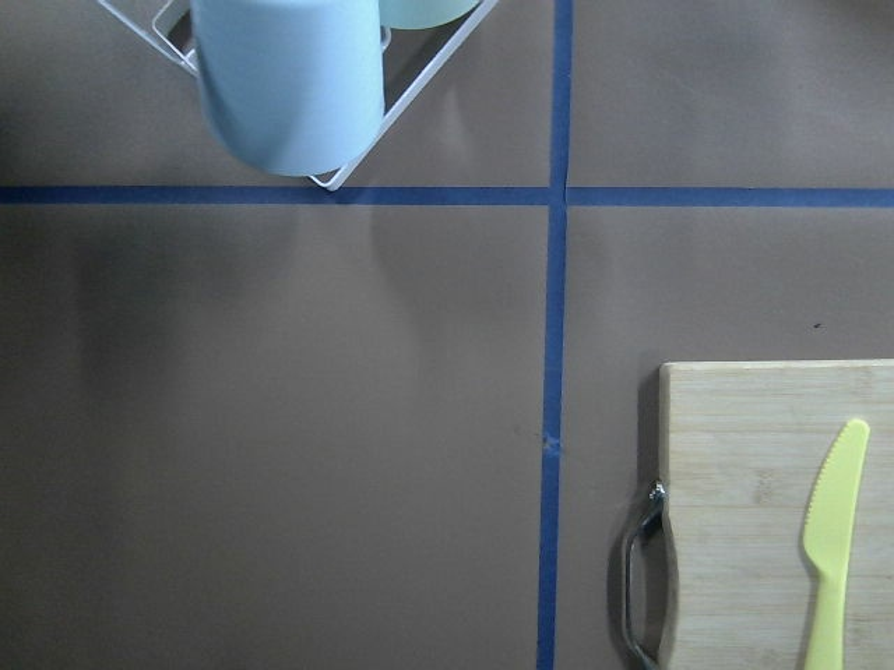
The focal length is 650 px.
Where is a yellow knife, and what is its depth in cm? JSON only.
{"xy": [836, 489], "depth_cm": 32.5}
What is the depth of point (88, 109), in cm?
35.4
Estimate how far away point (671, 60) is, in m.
0.34
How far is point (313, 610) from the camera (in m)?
0.36
